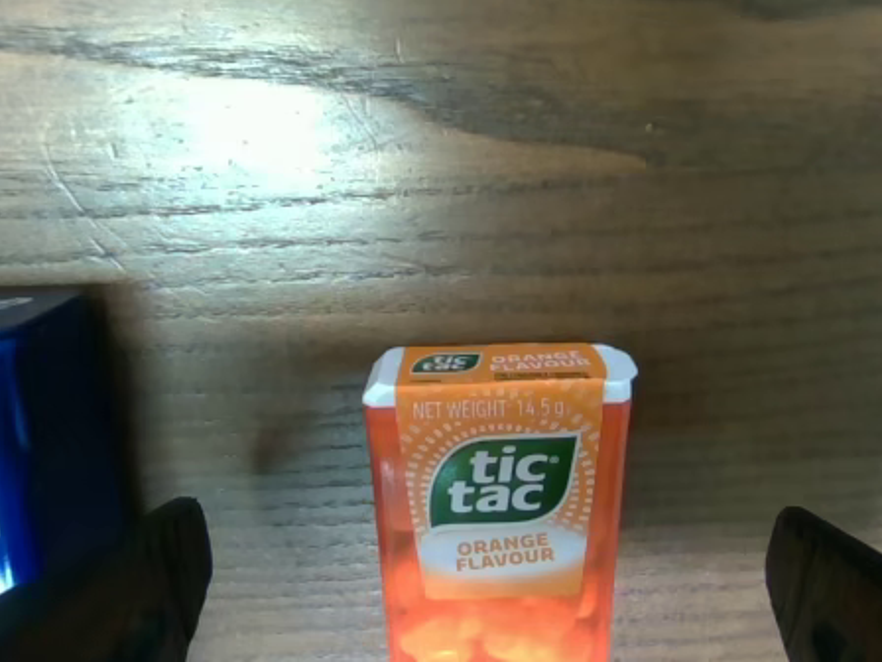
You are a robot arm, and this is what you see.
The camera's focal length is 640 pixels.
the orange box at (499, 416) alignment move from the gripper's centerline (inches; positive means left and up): -0.1, 1.0
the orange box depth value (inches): 3.3
